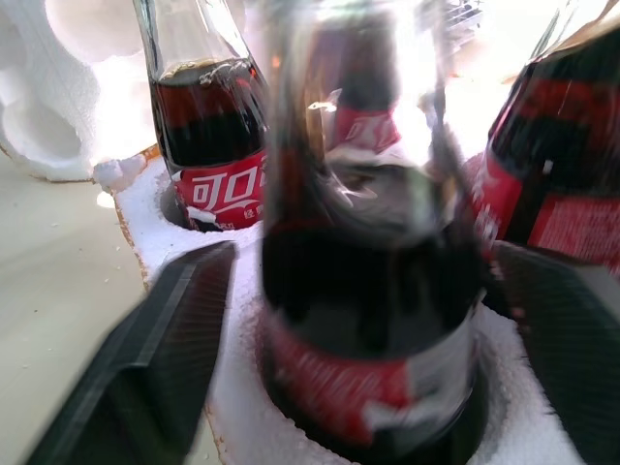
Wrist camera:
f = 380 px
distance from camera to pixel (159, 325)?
roughly 0.061 m
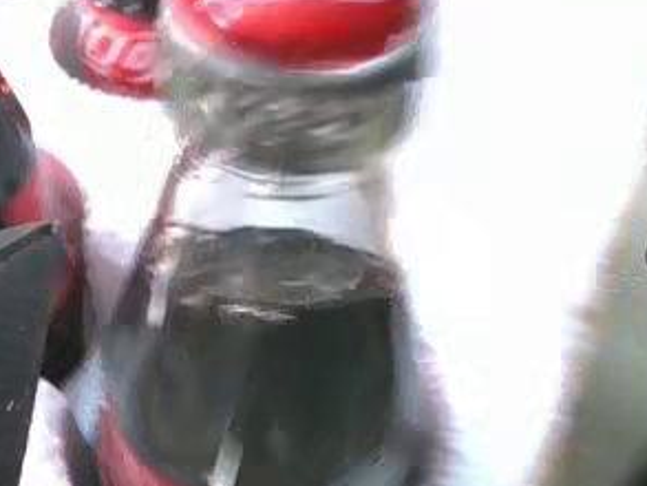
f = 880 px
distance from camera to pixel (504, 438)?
roughly 0.152 m
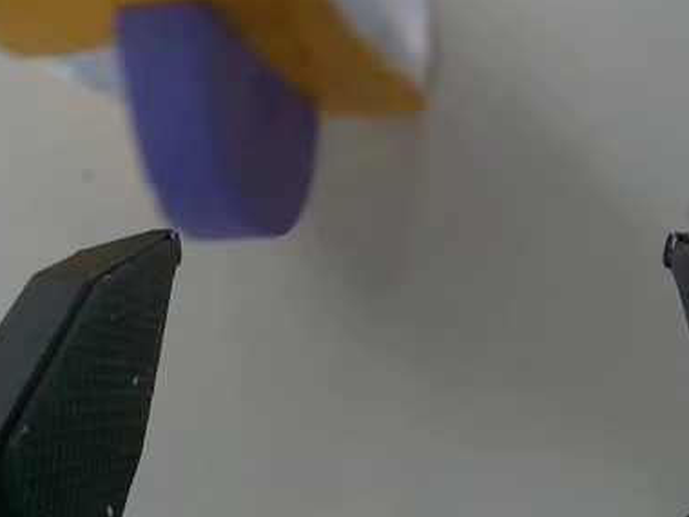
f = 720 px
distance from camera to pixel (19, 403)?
roughly 0.062 m
